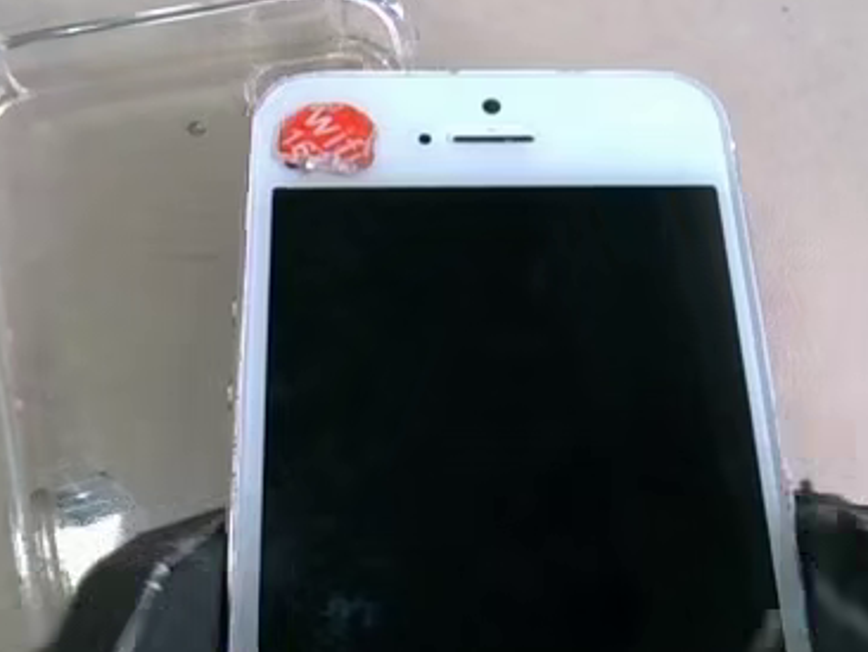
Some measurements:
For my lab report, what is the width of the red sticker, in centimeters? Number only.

1.0

